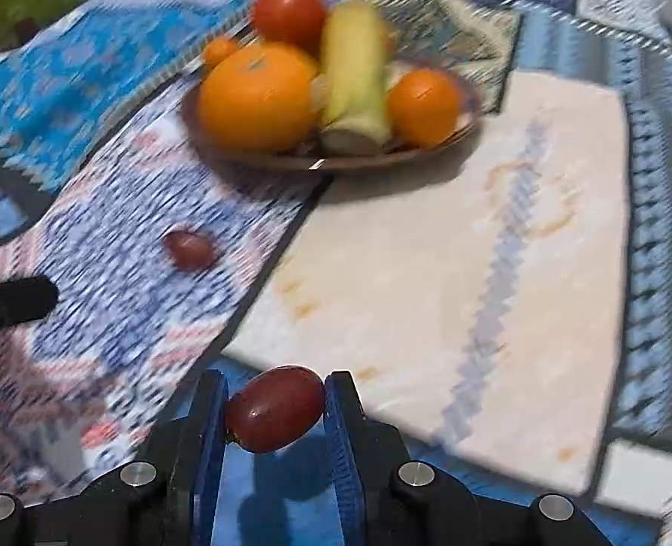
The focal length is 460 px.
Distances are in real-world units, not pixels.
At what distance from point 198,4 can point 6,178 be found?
11.02 inches

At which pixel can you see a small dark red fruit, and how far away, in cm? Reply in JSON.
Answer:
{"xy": [275, 410], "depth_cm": 10.9}

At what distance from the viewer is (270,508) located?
151 millimetres

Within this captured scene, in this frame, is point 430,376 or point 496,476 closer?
point 496,476

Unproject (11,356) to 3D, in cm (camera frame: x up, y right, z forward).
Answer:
(-4.3, -16.1, 19.0)

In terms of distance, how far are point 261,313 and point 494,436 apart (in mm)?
112

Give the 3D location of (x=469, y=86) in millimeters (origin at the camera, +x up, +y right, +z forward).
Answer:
(121, 91, 282)

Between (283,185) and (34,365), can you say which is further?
(283,185)

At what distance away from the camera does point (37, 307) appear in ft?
0.441

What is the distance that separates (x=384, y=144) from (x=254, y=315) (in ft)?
0.336

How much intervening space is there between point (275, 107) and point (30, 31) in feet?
3.765

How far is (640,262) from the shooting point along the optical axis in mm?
208

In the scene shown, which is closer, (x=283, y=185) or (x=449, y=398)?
(x=449, y=398)

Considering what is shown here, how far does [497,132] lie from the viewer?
0.876 ft

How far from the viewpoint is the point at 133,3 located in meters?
0.446

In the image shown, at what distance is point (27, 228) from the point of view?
0.251 metres

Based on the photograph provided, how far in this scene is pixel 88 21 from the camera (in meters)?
0.437

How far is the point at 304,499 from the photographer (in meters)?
0.154
